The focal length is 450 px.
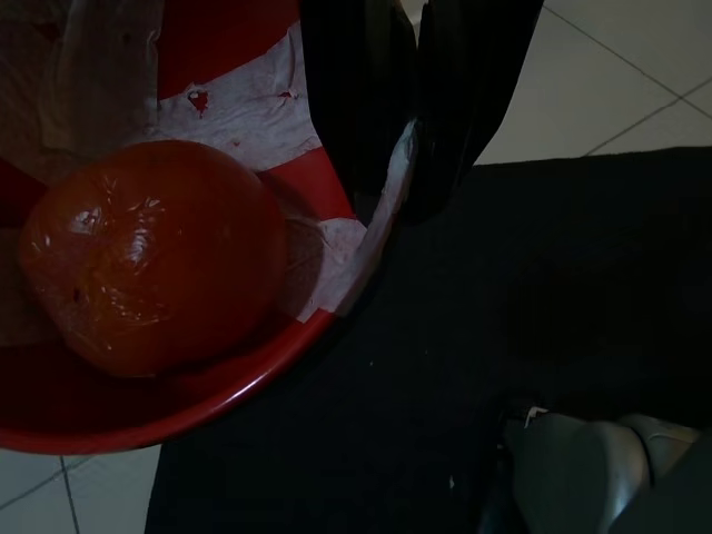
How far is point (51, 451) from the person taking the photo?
0.289 ft

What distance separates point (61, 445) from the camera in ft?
0.287

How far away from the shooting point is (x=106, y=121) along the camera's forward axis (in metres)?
0.153

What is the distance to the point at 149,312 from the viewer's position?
9.8 centimetres

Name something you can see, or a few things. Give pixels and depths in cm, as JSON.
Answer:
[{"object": "tomato", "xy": [150, 256], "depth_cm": 9.7}]

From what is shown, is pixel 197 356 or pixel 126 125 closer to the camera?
pixel 197 356

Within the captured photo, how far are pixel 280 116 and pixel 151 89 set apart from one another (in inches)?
2.00

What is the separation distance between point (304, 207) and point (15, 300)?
8.1 centimetres

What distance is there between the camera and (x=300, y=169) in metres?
0.138

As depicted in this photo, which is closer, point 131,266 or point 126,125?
point 131,266

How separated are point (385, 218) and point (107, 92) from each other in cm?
13.1

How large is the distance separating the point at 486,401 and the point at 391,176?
549 millimetres

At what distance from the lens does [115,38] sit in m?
0.157

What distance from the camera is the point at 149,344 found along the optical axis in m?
0.099

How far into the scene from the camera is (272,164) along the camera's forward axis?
0.472 ft

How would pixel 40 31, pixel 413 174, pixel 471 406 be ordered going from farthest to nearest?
pixel 471 406 > pixel 40 31 > pixel 413 174

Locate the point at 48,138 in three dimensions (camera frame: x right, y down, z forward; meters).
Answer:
(-0.100, -0.040, 0.147)

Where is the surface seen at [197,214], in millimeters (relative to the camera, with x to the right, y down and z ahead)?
(-36, -11, 102)
